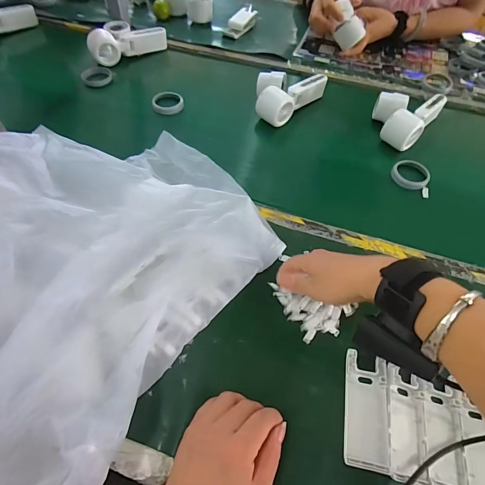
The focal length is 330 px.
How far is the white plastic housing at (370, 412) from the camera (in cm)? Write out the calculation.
Opposite edges: (355, 349), (355, 467)
Actual size ≈ 11.5 cm
Size in pixels = 467 − 349 = 118 px
Distance = focal length × actual size ÷ size in pixels = 330 × 11.5 ÷ 118 = 32.2 cm
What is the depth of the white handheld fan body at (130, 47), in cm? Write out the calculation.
Opposite edges: (87, 47), (167, 46)
Actual size ≈ 17.3 cm
Size in pixels = √((167 − 87)² + (47 − 46)²) = 80 px
Distance = focal length × actual size ÷ size in pixels = 330 × 17.3 ÷ 80 = 71.4 cm
